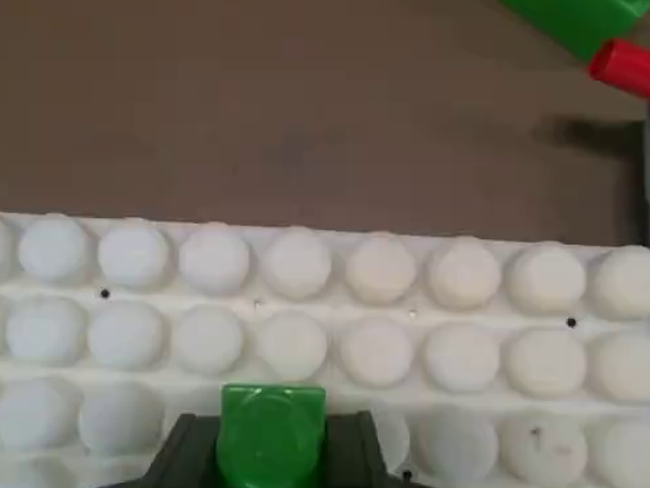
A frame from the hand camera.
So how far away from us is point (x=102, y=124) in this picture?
24.1 cm.
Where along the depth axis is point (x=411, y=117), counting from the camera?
Its depth is about 24.4 cm.
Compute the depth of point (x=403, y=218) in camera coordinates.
It's roughly 23.4 cm from the lens.
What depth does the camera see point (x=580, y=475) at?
That's 18.0 cm.
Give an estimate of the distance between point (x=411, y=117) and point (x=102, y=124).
I'd say 14.6 cm.
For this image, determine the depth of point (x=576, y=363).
Estimated at 18.5 cm.
